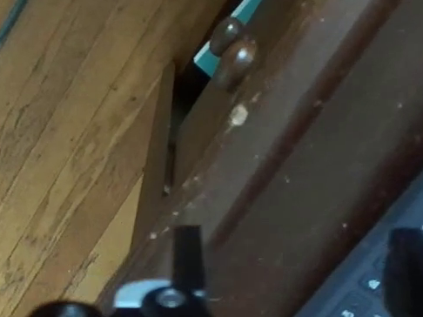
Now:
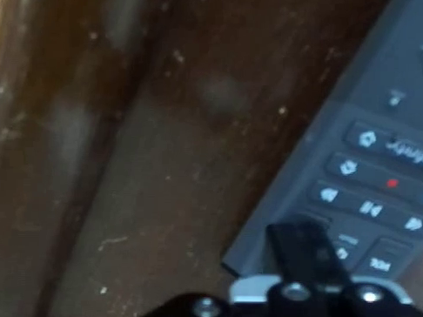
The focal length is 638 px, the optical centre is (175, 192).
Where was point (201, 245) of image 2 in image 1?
[271, 313]
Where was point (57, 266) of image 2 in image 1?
hidden
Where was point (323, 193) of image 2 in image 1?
[369, 282]
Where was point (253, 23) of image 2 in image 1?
[338, 166]
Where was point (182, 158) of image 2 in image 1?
[273, 246]
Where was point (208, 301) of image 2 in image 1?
on the gripper
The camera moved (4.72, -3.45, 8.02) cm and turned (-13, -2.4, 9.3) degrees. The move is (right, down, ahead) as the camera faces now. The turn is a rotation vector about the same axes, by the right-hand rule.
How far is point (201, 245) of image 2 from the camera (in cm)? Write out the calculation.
In image 1: (271, 313)
Lens distortion: small
With the camera's turn undone = (271, 313) rotated by (13, 2.4, -9.3) degrees = (303, 149)
Shift in x = 303 - 201 = 102 px
Pixels from centre = 303 - 175 = 128 px
Depth = (focal length * move right - pixels from centre * move ahead) / shift = (638 * 4.72 - 128 * 8.02) / 102 = (3011.36 - 1026.56) / 102 = 1984.8 / 102 = 19.5 cm
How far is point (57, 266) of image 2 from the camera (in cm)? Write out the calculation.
In image 1: hidden, so can't triangulate
Depth by eye ~ 18.8 cm
